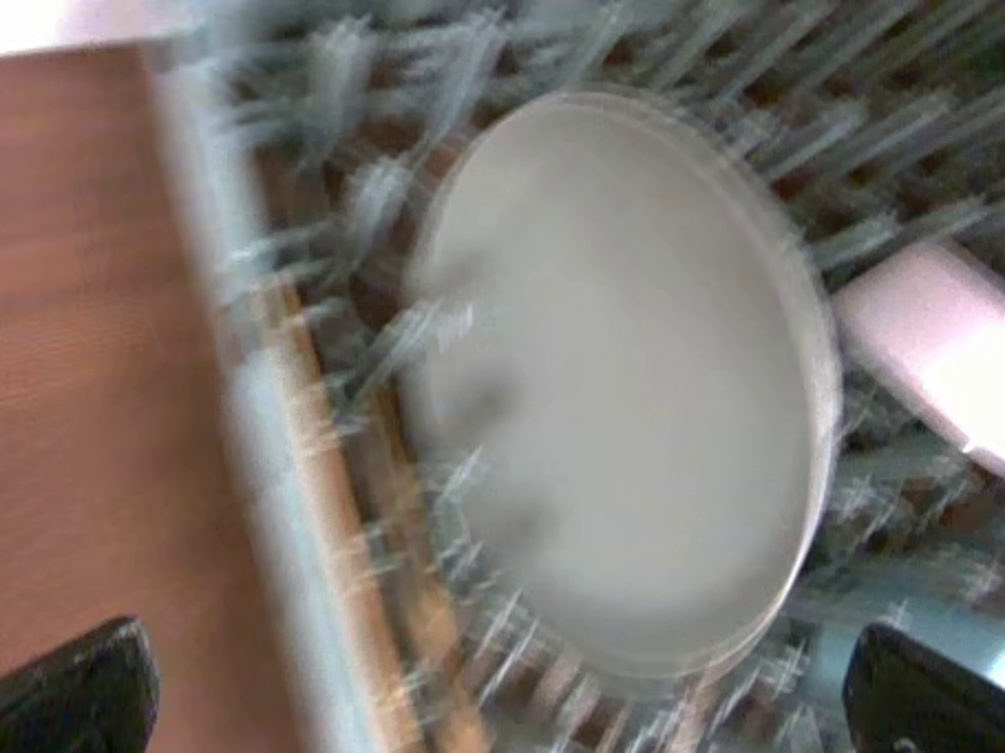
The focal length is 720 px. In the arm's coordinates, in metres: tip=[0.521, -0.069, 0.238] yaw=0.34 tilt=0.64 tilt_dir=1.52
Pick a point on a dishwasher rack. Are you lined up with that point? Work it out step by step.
Dishwasher rack: at (979, 122)
Going straight down, the gripper lands at: (349, 554)
Gap right in the picture ≈ 0.327 m
Gap up in the picture ≈ 0.231 m
Picture right, in the arm's axes = (cos(yaw), sin(yaw)) = (cos(0.34), sin(0.34)) = (0.943, 0.333)
Picture up, in the arm's axes = (-sin(yaw), cos(yaw)) = (-0.333, 0.943)
Move = gap right × picture right + gap up × picture up = 0.327 × (0.943, 0.333) + 0.231 × (-0.333, 0.943) = (0.231, 0.327) m
Goal = tip + move = (0.521, -0.069) + (0.231, 0.327) = (0.752, 0.258) m
Length of the move = √(0.231² + 0.327²) = 0.400 m
Lined up (within 0.02 m)? 0.400 ≥ 0.02, so no
